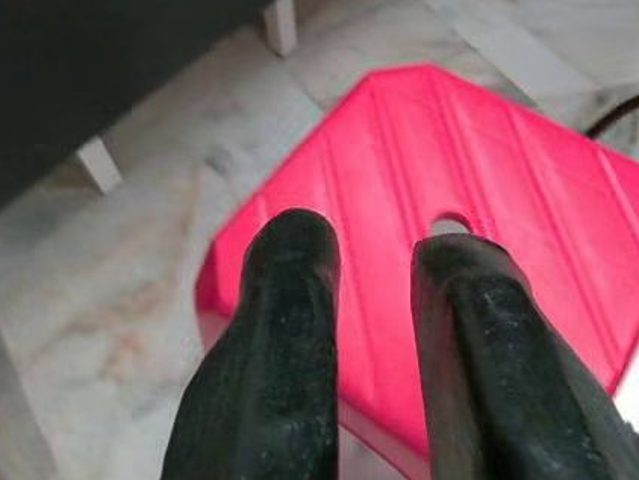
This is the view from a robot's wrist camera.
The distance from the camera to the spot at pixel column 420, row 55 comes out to 44in.
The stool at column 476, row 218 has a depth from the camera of 16in.
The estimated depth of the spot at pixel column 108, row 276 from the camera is 36in.
